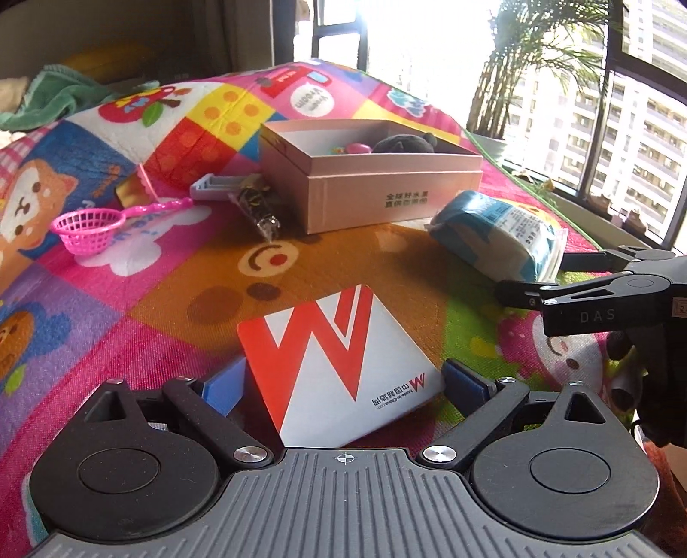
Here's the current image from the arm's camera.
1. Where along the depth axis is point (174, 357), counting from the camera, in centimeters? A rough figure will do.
Close to 16 centimeters.
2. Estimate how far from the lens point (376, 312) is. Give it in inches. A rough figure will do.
Looks like 6 inches.
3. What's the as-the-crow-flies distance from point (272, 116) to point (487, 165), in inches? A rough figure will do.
They're about 14 inches apart.
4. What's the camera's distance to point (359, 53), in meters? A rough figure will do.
Close to 2.27 meters.
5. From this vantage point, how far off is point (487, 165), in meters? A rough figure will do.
Its depth is about 0.49 meters.
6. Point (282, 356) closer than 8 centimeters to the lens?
No
